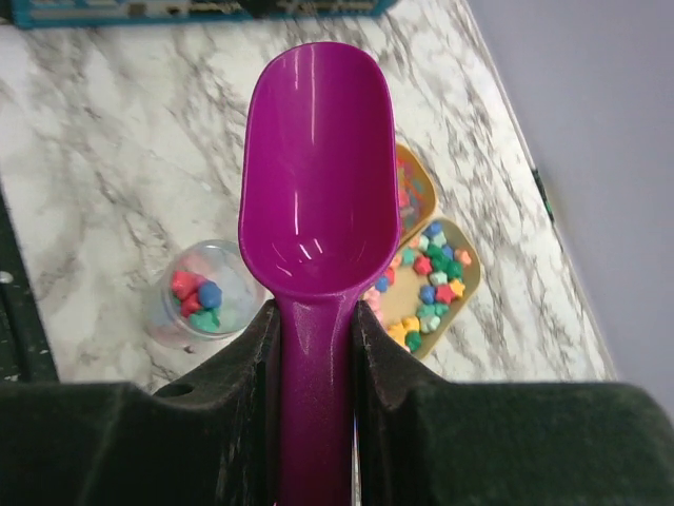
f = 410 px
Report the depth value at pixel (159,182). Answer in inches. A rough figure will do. 15 inches.
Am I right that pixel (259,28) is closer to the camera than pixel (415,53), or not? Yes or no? Yes.
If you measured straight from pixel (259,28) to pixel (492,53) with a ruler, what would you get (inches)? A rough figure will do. 18 inches.
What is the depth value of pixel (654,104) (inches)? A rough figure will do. 23 inches.
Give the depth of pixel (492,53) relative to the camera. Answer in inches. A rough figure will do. 29 inches.
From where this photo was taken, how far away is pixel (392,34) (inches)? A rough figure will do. 24 inches.
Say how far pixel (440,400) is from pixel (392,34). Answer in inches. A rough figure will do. 26 inches.
